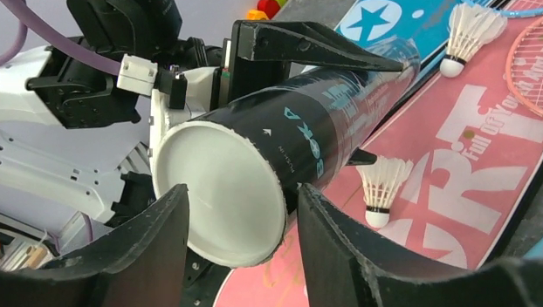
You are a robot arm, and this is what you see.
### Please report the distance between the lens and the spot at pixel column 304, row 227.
From where the picture was taken, the spot at pixel column 304, row 227 is about 0.124 m away.

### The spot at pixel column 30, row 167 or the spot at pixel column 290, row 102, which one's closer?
Depth-wise, of the spot at pixel column 290, row 102 and the spot at pixel column 30, row 167, the nearer is the spot at pixel column 290, row 102.

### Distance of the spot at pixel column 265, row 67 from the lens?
The spot at pixel column 265, row 67 is at a depth of 0.266 m.

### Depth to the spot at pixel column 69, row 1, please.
Measured from the camera, the spot at pixel column 69, row 1 is 0.254 m away.

